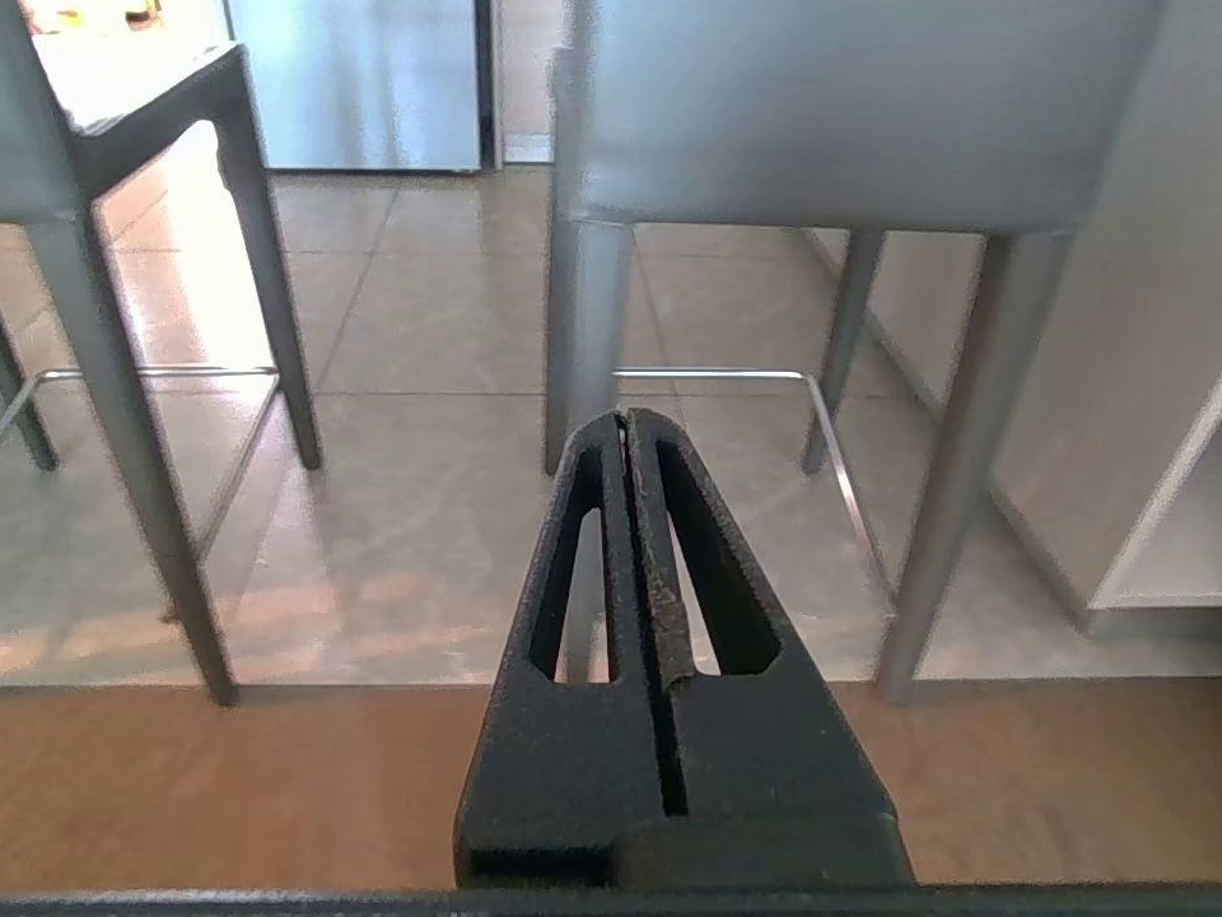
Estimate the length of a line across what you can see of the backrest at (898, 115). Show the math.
True size ≈ 38.8 cm
Edges: (556, 115), (1120, 115)
Apparent size = 1120 − 556 = 564 px
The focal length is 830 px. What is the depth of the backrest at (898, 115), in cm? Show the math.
Depth = focal length × true size / apparent size = 830 × 38.8 / 564 = 57.1 cm
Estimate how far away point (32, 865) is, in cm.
75.9
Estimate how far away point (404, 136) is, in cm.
226.9
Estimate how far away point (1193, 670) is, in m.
0.970
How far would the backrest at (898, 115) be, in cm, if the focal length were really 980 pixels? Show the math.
Depth = focal length × true size / apparent size = 980 × 38.8 / 564 = 67.4 cm
